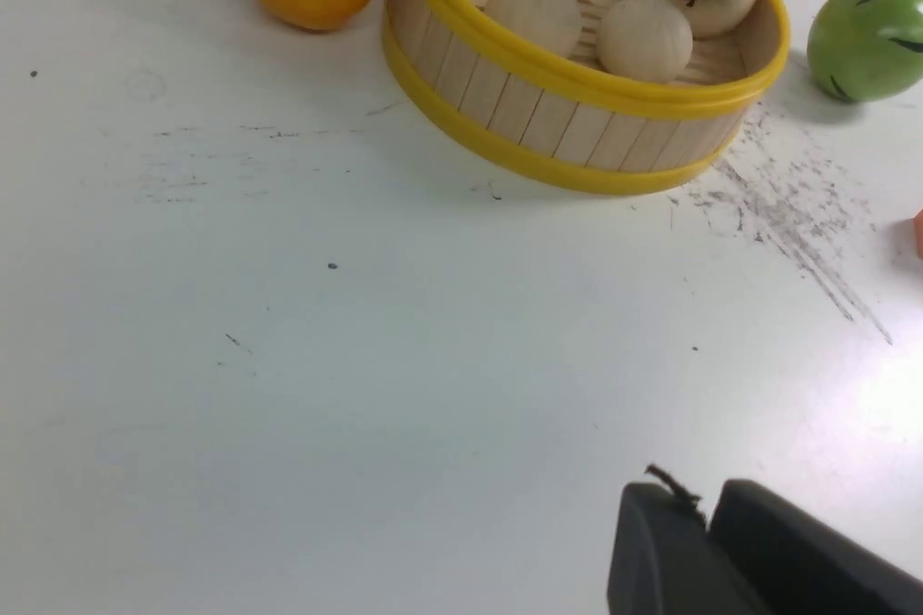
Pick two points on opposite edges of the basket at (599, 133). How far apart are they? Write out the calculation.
Real size ≈ 18.0 cm
Opposite edges: (409, 97), (759, 97)
Apparent size = 759 − 409 = 350 px
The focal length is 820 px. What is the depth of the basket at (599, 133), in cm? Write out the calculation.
Distance from the camera = focal length × real size ÷ apparent size = 820 × 18.0 ÷ 350 = 42.2 cm
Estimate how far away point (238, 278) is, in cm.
35.9
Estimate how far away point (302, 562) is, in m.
0.294
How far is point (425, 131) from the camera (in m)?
0.439
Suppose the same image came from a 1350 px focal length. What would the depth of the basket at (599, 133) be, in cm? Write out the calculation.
Distance from the camera = focal length × real size ÷ apparent size = 1350 × 18.0 ÷ 350 = 69.4 cm
